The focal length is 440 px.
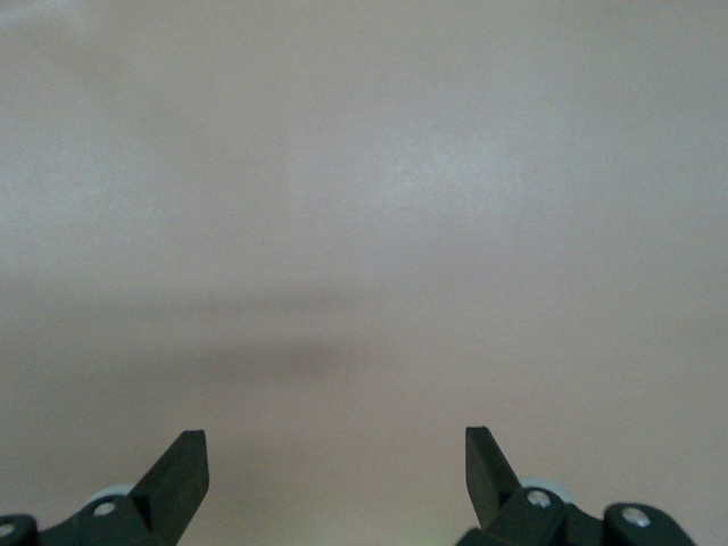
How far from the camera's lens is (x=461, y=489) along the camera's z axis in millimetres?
671

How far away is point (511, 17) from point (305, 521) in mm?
798

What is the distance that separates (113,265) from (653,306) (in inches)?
31.23

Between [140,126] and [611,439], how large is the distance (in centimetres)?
83.1

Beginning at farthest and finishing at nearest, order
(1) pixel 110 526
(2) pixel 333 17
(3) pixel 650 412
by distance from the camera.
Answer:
(3) pixel 650 412
(2) pixel 333 17
(1) pixel 110 526

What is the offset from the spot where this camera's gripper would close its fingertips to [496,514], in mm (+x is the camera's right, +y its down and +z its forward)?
(46, 6, -44)

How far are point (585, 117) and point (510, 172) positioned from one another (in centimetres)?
12.7

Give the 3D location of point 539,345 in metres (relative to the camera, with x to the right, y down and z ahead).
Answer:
(0.254, 0.104, 0.645)

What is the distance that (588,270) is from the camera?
2.072ft

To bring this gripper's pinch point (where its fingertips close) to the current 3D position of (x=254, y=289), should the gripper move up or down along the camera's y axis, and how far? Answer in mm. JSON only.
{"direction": "up", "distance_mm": 38}

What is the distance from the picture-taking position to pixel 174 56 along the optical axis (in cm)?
61.1

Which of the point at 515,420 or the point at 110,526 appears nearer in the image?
the point at 110,526

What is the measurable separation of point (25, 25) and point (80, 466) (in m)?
0.65

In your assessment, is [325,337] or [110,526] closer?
[110,526]

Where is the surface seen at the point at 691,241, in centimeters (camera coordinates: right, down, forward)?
(46.4, -4.7, 62.4)

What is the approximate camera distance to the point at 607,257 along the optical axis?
0.63m

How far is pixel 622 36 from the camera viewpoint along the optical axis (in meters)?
0.60

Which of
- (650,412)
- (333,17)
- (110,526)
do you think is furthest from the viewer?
(650,412)

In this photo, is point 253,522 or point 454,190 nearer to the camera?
point 454,190

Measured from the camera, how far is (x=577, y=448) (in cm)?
66.1

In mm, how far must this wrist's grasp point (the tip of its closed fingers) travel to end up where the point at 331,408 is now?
519

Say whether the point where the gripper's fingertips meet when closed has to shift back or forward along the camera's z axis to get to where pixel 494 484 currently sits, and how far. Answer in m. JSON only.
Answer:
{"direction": "back", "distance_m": 0.046}

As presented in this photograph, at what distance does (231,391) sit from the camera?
661 millimetres

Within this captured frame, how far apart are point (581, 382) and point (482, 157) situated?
0.36 meters

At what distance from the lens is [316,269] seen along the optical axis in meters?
0.64

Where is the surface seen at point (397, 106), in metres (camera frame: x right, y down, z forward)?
(0.043, -0.235, 0.612)

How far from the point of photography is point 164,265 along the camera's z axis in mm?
643
